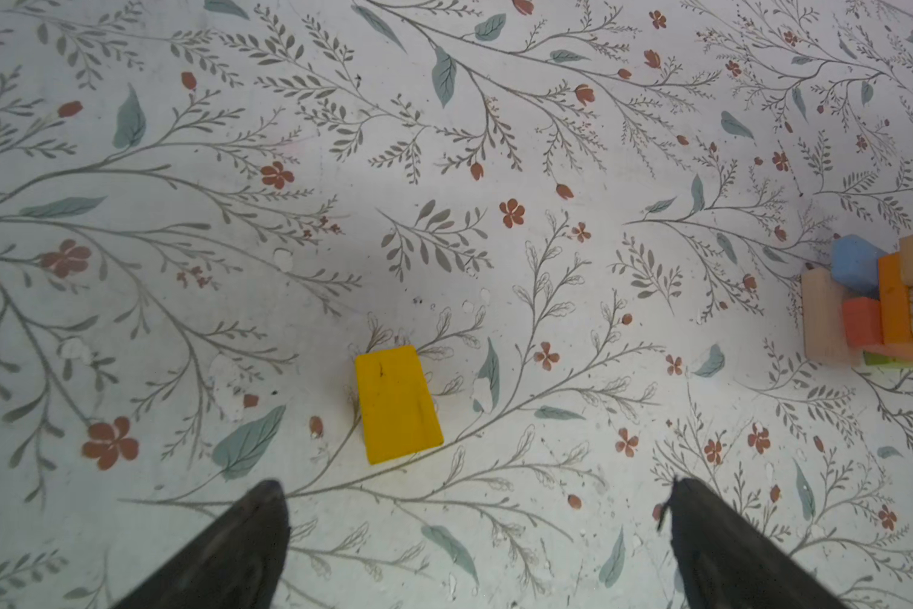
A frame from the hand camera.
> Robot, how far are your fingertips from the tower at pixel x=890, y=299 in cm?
31.2 cm.
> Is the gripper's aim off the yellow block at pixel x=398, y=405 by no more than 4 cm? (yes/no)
No.
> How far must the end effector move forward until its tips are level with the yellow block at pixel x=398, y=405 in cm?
7.0 cm.
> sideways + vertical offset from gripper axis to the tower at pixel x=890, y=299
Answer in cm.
26.4 cm right, 4.5 cm down.
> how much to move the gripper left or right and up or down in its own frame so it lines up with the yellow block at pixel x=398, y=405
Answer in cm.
3.5 cm left, 3.8 cm down.
